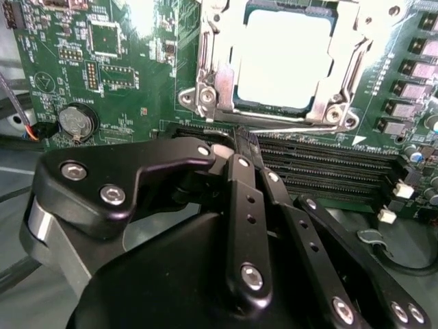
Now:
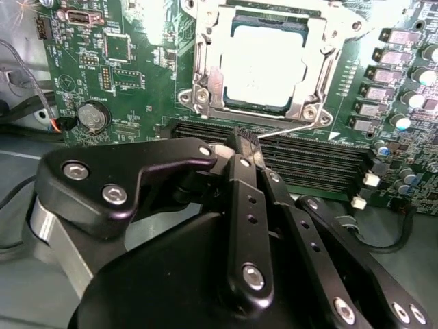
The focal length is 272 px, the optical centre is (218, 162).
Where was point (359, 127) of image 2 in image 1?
[390, 131]
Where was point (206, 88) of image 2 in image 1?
[212, 87]
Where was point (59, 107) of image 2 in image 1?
[37, 110]
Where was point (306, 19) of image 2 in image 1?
[335, 3]
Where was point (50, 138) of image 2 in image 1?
[28, 146]
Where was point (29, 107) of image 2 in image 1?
[2, 111]
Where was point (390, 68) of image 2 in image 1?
[429, 61]
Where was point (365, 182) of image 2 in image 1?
[396, 194]
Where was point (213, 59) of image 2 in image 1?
[221, 53]
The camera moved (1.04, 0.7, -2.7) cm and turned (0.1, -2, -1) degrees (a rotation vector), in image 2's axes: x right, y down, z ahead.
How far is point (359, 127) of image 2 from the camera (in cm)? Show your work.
Same point in image 1: (390, 131)
Lens distortion: small
Corrected for the turn = (390, 131) rotated by (-0.1, 2, 1) degrees = (404, 134)
Disparity in x = 404 - 359 = 45 px
Pixels from centre = 404 - 218 = 186 px
Depth = (focal length · move right - pixels from centre · move ahead) / disparity = (272 · 1.04 - 186 · (-2.7)) / 45 = (282.88 - (-502.2)) / 45 = 785.08 / 45 = 17.4 cm
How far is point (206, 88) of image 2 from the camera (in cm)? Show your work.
Same point in image 1: (212, 87)
Lens distortion: small
Corrected for the turn = (212, 87) rotated by (-0.1, 2, 1) degrees = (223, 88)
Disparity in x = 223 - 206 = 17 px
Pixels from centre = 223 - 218 = 5 px
Depth = (focal length · move right - pixels from centre · move ahead) / disparity = (272 · 1.04 - 5 · (-2.7)) / 17 = (282.88 - (-13.5)) / 17 = 296.38 / 17 = 17.4 cm
